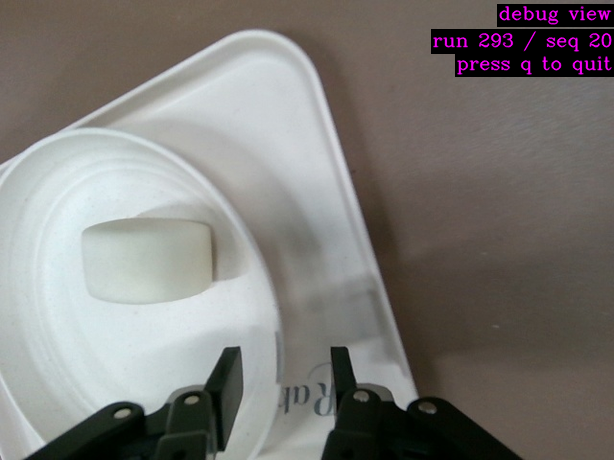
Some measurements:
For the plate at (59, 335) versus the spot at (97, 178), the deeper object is the plate at (59, 335).
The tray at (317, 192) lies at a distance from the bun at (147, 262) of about eight centimetres.
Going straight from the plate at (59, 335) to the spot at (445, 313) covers twenty-four centimetres.
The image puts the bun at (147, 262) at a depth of sixteen centimetres.
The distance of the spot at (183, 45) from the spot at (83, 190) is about ten centimetres.
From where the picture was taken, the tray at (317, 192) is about seventeen centimetres away.
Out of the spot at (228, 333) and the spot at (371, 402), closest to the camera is the spot at (371, 402).
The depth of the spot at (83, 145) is nineteen centimetres.
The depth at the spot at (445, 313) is seventeen centimetres.
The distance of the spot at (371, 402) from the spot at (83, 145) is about eighteen centimetres.
